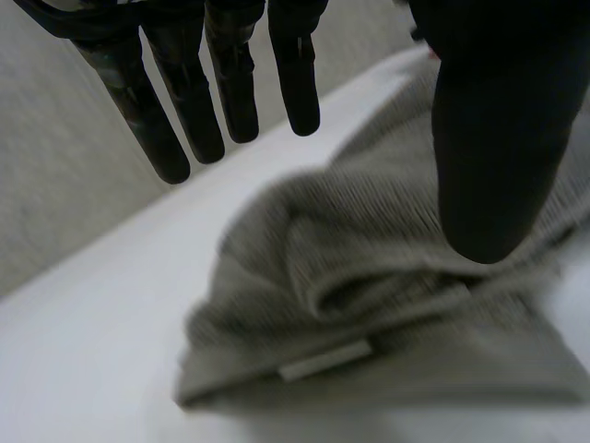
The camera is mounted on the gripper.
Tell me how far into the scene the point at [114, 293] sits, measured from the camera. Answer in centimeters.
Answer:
39.7 centimeters
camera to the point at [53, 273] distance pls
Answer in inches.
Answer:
22.7 inches
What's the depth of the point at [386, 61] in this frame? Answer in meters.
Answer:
0.875 meters
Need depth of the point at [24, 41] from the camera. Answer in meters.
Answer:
0.535 meters
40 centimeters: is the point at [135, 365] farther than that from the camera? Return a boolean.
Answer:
false
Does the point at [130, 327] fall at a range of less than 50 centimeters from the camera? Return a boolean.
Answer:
true
